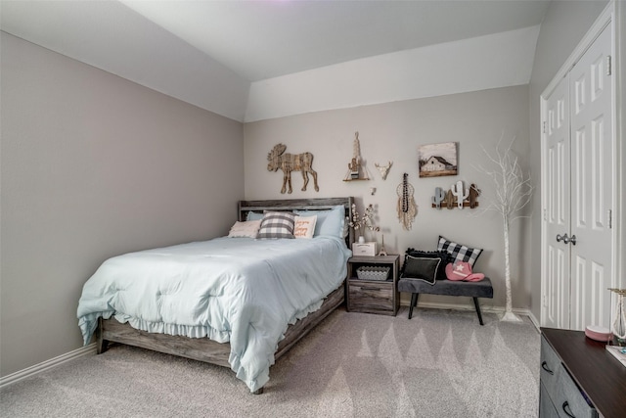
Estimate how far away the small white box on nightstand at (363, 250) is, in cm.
377.1
